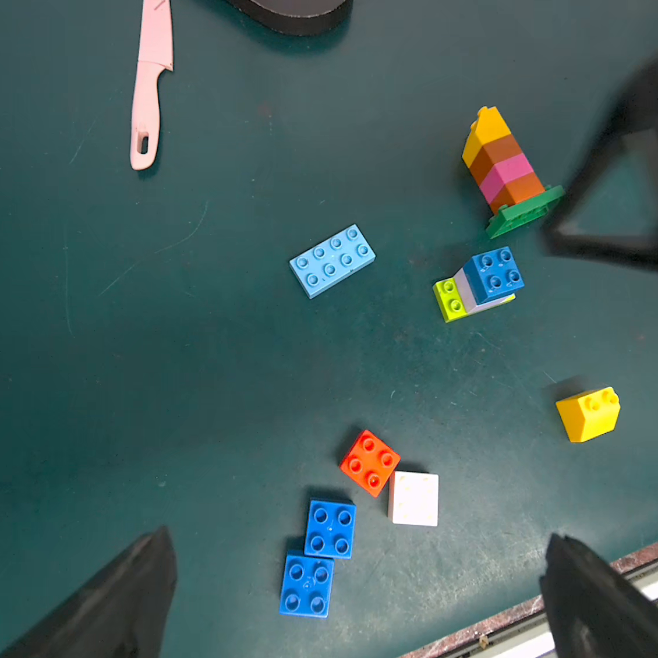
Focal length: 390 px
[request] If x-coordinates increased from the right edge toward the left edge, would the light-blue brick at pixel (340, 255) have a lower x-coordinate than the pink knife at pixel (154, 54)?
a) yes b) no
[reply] a
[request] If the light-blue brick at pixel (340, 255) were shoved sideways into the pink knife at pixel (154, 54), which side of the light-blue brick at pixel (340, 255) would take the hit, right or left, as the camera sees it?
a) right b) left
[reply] b
